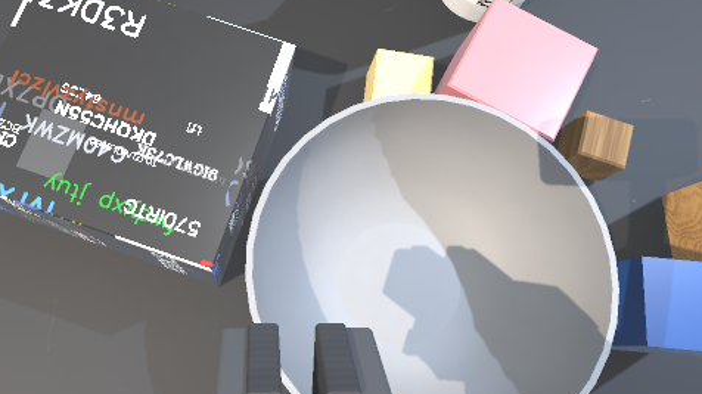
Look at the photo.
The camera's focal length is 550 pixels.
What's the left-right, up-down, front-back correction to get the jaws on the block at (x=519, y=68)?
11.9 centimetres to the right / 5.4 centimetres up / 15.5 centimetres forward
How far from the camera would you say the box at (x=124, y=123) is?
25.1 centimetres
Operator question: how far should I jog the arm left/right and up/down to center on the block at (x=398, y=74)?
6.6 centimetres to the right / 4.7 centimetres up
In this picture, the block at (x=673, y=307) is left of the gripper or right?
right
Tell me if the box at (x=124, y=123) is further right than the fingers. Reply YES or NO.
NO
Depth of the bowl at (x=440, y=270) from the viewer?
30.4 centimetres
